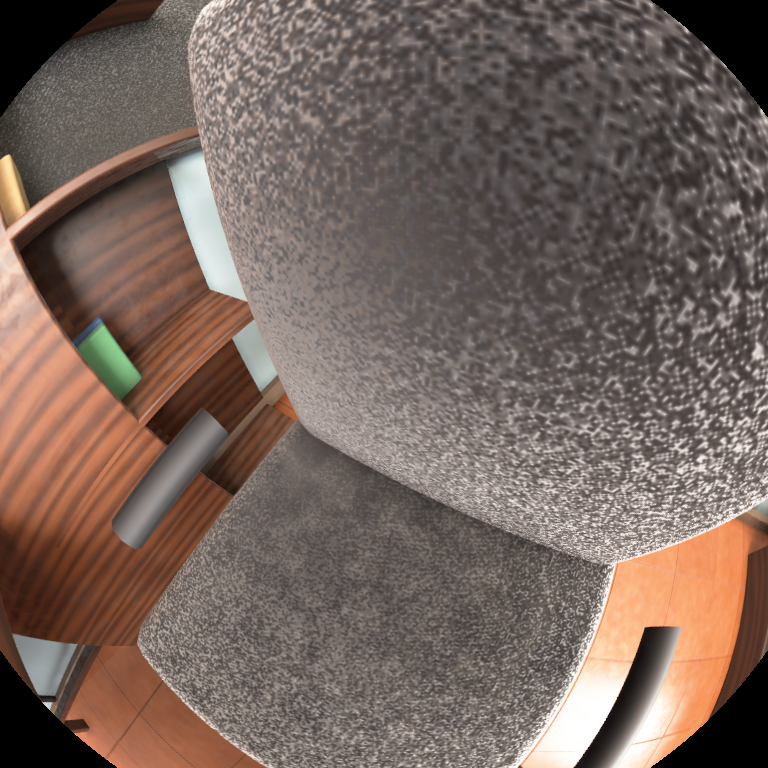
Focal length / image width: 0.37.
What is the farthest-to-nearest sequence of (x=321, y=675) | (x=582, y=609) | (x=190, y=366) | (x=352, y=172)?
(x=190, y=366) > (x=582, y=609) > (x=321, y=675) > (x=352, y=172)

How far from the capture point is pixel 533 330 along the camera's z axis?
10.2 centimetres

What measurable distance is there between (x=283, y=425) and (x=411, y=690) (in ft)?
3.039

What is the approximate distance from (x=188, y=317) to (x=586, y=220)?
0.740m

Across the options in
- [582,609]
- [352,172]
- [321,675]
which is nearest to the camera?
[352,172]

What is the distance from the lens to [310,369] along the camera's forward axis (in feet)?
0.740

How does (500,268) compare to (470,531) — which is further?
(470,531)

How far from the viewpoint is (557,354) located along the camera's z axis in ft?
0.336

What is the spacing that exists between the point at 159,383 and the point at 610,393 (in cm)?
62.7

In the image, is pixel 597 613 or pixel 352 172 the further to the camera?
pixel 597 613

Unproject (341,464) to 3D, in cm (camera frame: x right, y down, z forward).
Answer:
(-5.2, 9.8, 33.1)

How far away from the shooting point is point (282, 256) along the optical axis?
0.146 metres

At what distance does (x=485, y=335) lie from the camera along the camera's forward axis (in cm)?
11.7

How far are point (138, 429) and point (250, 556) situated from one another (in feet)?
1.110

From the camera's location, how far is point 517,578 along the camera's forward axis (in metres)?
0.231

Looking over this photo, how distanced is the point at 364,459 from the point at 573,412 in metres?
0.240

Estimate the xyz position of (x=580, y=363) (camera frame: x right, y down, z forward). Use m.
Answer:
(0.082, -0.009, 0.098)

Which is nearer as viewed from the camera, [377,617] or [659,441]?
[659,441]

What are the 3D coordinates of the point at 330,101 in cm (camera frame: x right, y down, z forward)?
(-2.1, -10.8, 6.8)

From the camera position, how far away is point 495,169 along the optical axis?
0.066m

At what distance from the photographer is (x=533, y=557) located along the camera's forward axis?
0.801 ft

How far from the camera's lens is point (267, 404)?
1043 mm

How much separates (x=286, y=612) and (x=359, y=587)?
86 millimetres
